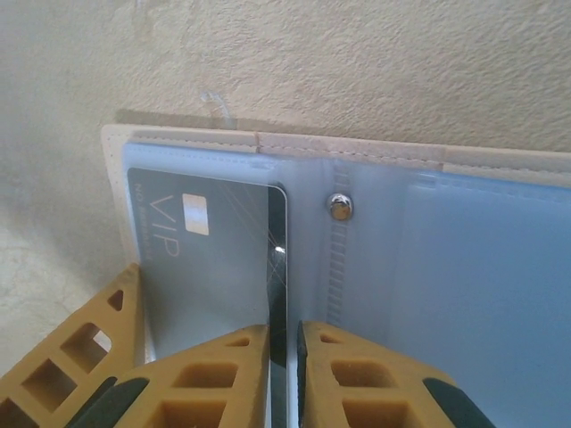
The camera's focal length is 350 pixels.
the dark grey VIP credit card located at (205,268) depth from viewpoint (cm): 10.6
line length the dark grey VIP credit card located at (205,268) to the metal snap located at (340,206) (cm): 4.7
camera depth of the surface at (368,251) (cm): 8.4
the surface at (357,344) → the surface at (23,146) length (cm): 16.1
